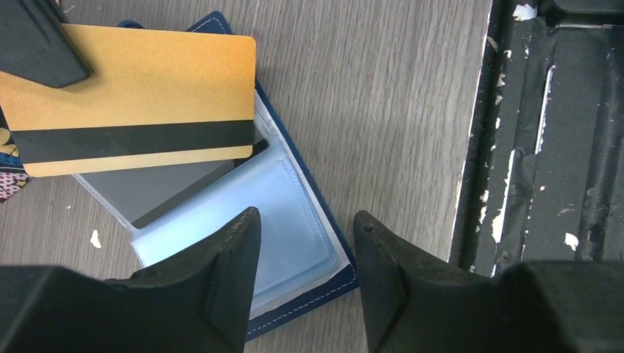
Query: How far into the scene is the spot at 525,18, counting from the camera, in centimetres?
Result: about 14.1 cm
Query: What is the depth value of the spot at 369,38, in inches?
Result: about 6.1 in
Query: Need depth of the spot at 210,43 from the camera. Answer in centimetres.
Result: about 11.9 cm
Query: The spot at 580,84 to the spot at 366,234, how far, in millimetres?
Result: about 117 mm
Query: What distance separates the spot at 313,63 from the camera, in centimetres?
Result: about 16.1 cm
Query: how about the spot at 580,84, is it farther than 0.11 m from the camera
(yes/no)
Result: yes
